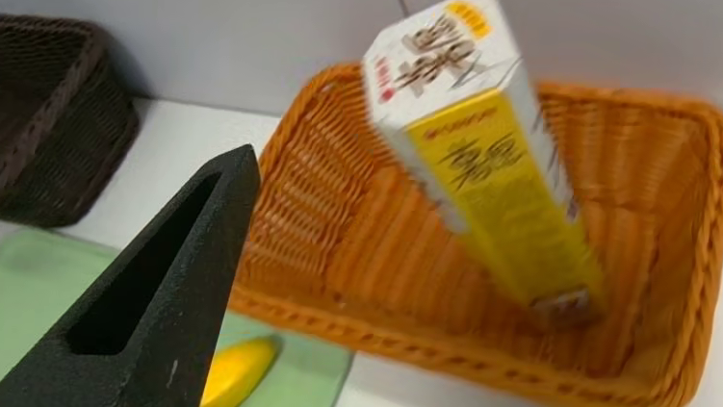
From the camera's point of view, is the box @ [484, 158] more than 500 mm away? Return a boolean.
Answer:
False
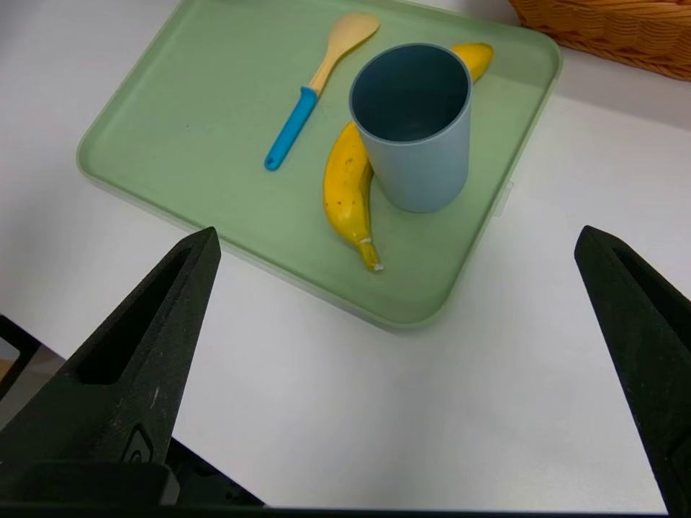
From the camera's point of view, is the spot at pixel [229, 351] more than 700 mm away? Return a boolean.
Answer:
False
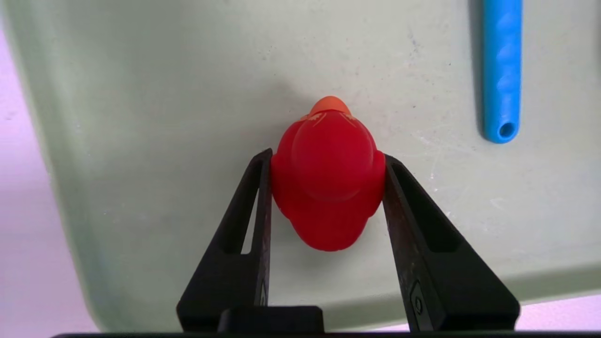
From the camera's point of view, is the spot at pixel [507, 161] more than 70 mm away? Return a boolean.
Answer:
True
